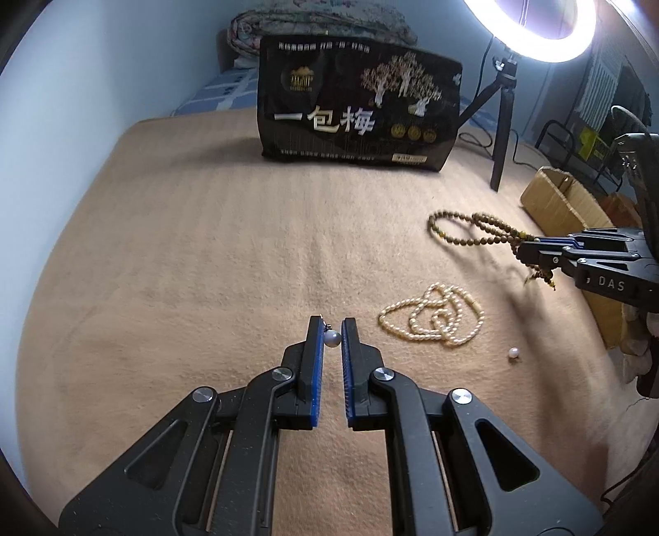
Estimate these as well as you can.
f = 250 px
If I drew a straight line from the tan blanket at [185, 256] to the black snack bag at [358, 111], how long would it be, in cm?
Around 23.2 cm
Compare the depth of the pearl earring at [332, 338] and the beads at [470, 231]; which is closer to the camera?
The pearl earring
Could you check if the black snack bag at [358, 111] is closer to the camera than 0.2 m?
No
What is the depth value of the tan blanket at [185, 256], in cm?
Around 18.6 cm
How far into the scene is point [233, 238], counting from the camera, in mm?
Around 202 mm
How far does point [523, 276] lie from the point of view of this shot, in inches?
Around 8.1 in
